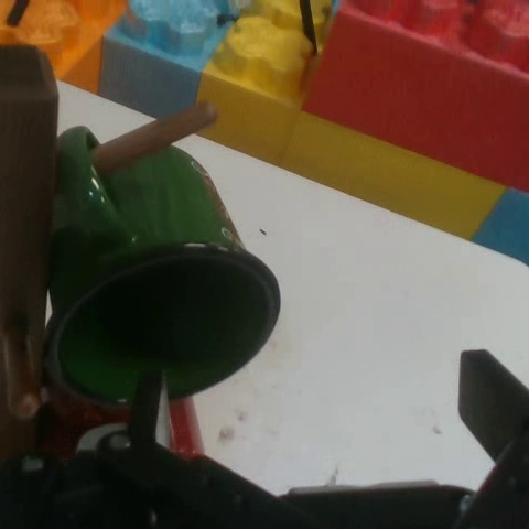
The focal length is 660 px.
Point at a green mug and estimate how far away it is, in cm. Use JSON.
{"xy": [158, 287], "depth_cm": 29.7}
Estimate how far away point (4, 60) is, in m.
0.205
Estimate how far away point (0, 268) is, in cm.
25.1
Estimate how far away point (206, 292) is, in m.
0.287
